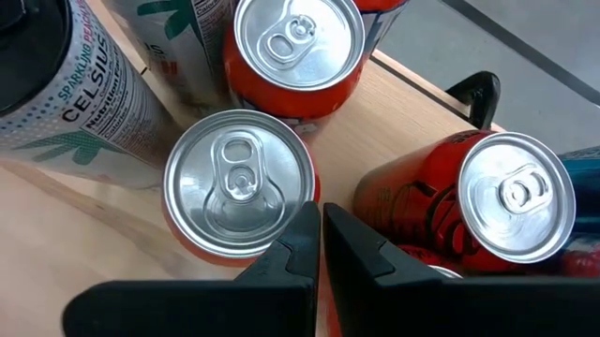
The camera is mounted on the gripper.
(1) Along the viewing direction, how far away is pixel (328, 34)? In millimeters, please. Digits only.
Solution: 126
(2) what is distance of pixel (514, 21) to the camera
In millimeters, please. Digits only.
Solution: 1378
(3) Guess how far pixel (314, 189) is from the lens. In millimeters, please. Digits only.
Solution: 114
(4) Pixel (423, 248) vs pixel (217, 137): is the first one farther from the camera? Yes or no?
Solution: Yes.
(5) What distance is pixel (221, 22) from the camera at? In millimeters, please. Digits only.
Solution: 137
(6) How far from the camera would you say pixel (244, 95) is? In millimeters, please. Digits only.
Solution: 131
